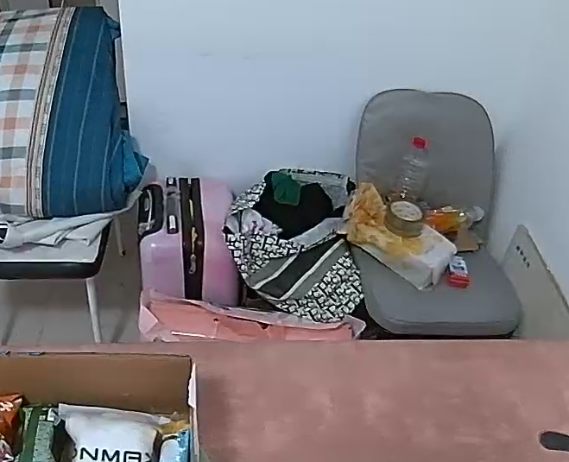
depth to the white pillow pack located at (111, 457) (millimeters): 476
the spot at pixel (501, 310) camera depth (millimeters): 1237
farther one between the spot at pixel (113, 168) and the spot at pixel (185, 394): spot at pixel (113, 168)
